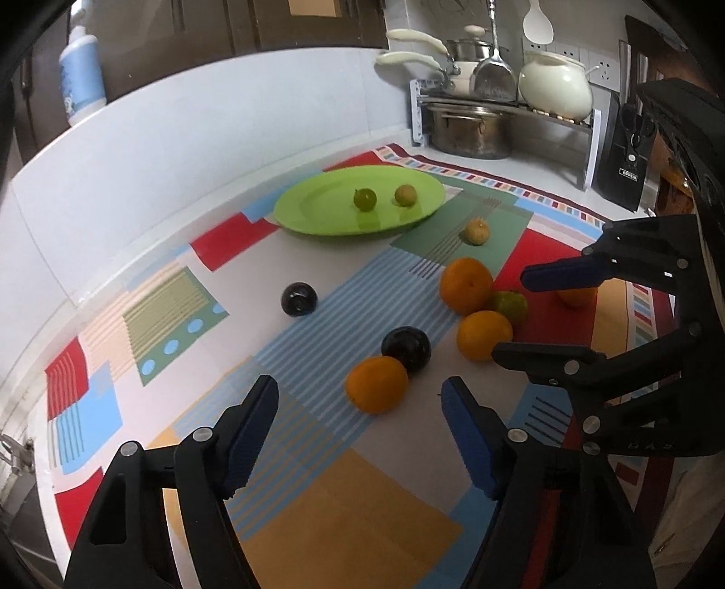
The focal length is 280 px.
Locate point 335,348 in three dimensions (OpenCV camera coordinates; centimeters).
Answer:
(-1.6, 2.9, 19.2)

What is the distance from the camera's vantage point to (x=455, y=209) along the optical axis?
319 mm

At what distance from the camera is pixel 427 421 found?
14.7 centimetres

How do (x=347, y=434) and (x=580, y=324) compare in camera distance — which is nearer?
(x=347, y=434)

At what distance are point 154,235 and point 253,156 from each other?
0.181 m

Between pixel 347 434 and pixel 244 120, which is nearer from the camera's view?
pixel 347 434

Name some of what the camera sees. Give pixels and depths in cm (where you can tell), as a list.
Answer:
- white kettle (555,86)
- colourful mat (335,512): 11.5 cm
- knife block (628,168)
- green plate (317,213): 33.4 cm

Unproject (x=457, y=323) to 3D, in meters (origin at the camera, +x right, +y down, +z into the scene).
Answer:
(0.072, 0.012, 0.195)

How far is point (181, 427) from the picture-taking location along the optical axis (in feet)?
0.511

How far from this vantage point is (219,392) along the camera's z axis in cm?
17.5

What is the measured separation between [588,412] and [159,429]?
0.253 metres

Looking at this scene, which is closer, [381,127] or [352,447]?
[352,447]

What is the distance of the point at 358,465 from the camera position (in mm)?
134

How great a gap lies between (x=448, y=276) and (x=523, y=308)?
5.9 centimetres

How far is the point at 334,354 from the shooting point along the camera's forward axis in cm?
18.9

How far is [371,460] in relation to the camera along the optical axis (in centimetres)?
13.5

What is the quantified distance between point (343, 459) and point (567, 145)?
30.52 inches

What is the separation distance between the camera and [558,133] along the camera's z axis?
45.0 centimetres
